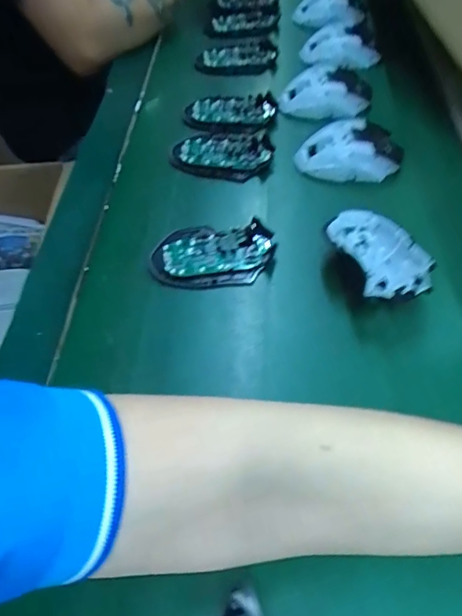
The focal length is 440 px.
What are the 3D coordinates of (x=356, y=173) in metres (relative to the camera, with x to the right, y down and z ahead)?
(0.135, -0.145, 0.475)

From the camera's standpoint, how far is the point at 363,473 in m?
0.163

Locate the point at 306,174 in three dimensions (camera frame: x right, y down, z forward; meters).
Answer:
(0.083, -0.147, 0.481)

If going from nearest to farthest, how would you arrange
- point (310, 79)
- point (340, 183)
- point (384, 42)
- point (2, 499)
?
point (2, 499)
point (340, 183)
point (310, 79)
point (384, 42)

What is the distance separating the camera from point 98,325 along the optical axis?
1.348ft

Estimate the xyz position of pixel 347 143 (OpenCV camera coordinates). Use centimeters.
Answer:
(12.4, -17.5, 46.9)

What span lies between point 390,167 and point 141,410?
0.424 metres

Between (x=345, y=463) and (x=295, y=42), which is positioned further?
(x=295, y=42)

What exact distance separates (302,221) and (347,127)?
126 mm

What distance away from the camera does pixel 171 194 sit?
48.1cm

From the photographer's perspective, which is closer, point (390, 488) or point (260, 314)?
point (390, 488)

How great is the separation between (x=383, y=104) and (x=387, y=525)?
52.6cm

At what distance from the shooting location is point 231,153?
49.7 centimetres

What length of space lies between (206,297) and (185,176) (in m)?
0.175

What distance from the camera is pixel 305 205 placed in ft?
1.517

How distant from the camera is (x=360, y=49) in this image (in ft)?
1.935

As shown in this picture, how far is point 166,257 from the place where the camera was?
41.4 centimetres

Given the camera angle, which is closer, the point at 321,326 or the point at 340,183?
the point at 321,326

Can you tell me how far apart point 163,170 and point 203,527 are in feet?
1.397

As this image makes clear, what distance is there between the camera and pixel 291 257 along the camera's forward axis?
42.1 cm

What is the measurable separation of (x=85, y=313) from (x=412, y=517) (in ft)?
1.075

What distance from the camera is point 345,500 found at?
0.167 meters

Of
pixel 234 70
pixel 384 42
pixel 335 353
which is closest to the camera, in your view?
pixel 335 353
